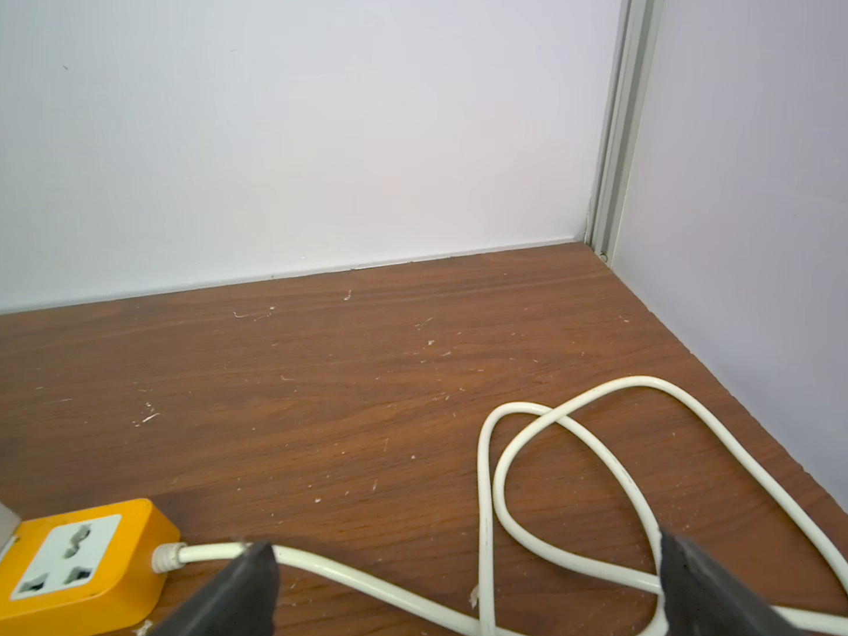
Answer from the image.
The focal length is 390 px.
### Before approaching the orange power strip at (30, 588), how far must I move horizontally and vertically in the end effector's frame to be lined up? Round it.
Left by 22 cm, down by 10 cm.

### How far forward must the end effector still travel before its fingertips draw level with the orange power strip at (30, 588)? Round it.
6 cm.

